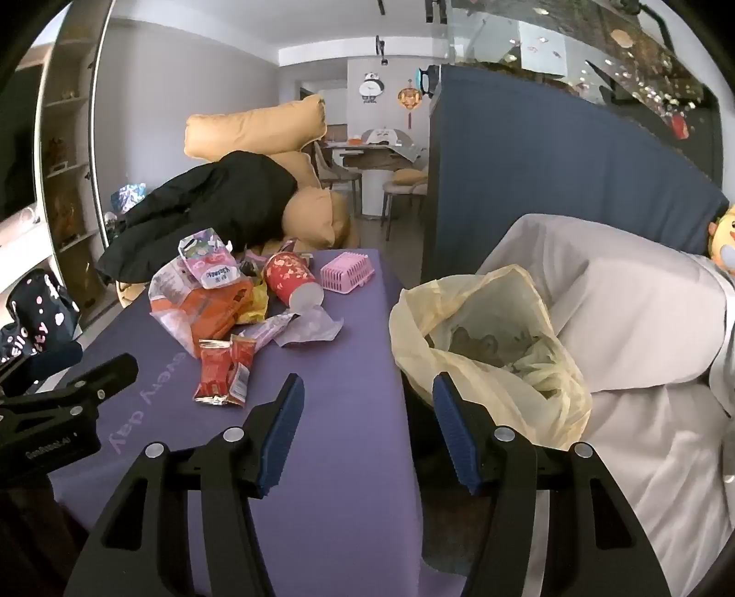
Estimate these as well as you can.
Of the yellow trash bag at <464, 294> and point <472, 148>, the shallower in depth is the yellow trash bag at <464, 294>.
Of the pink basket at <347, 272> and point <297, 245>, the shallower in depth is the pink basket at <347, 272>.
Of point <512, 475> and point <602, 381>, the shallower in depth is point <512, 475>.
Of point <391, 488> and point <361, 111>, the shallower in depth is point <391, 488>.
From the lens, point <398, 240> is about two hundred thirty-four centimetres away.
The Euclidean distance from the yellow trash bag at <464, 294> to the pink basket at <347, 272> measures seventeen centimetres.
